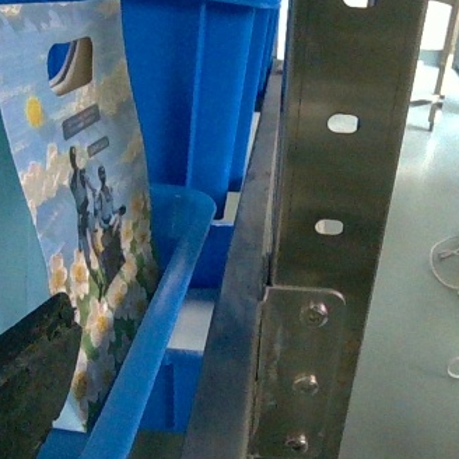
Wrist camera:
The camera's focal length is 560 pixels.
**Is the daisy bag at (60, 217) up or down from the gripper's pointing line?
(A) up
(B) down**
(B) down

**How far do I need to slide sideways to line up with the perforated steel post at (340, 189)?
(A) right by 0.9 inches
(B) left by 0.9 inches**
(A) right by 0.9 inches

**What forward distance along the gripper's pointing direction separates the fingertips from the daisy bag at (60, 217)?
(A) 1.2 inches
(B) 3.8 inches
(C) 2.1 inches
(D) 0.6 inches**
(B) 3.8 inches

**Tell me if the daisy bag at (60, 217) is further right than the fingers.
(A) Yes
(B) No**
(B) No

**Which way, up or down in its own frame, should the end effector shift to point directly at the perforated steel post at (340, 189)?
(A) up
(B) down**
(B) down

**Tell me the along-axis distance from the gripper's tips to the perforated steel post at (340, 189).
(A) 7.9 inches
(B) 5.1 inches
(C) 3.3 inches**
(B) 5.1 inches

